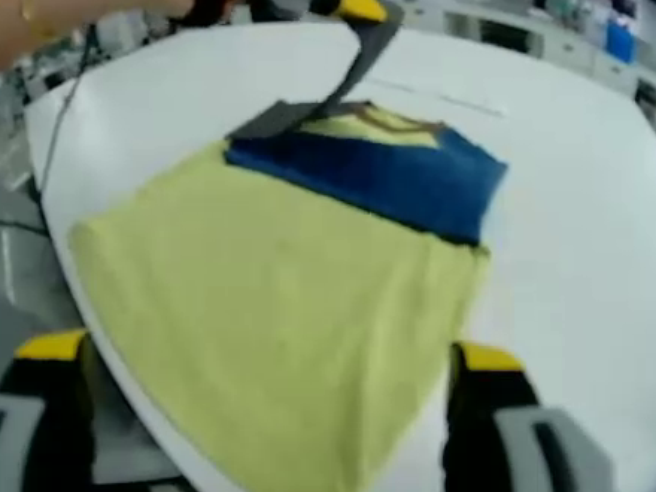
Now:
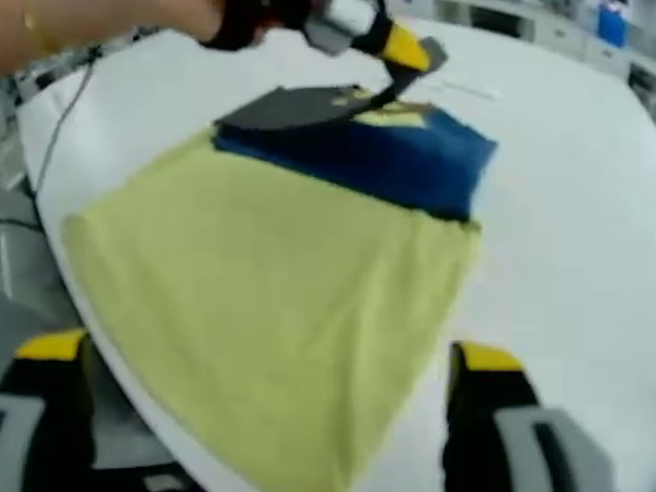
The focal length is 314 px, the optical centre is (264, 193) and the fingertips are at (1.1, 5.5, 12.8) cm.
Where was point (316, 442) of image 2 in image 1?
[321, 458]
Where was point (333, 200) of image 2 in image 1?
[344, 219]
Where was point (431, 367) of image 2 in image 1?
[437, 390]
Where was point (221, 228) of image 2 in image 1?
[231, 244]
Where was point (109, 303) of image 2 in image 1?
[114, 312]
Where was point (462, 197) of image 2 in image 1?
[473, 221]
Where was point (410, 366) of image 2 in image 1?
[417, 389]
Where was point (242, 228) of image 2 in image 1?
[252, 245]
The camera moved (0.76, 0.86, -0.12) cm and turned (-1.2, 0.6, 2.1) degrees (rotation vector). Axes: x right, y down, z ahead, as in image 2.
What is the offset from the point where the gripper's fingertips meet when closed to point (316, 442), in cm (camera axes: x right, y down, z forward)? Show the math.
Match in image 1: (321, 458)
Lens distortion: too large to triangulate
Depth ≈ 12.8 cm
Right of the camera ≈ 2.8 cm
Down from the camera ≈ 13.4 cm
Offset = (right, down, depth) - fingertips = (2.8, 13.4, 12.8) - (1.1, 5.5, 12.8) = (1.7, 7.9, 0.0) cm
If I closed now, would that point be between the fingertips? no
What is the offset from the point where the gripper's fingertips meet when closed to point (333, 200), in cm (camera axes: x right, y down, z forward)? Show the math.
Match in image 1: (344, 219)
Lens distortion: small
Without the rotation = (344, 219) rotated by (1.2, -0.6, -2.1) degrees = (341, 209)
Disparity in y = 209 - 200 = 9 px, too small to triangulate
Depth ≈ 27.6 cm
Right of the camera ≈ 6.2 cm
Down from the camera ≈ 0.7 cm
Offset = (right, down, depth) - fingertips = (6.2, 0.7, 27.6) - (1.1, 5.5, 12.8) = (5.1, -4.8, 14.8) cm
If I closed now, would that point be between the fingertips? no
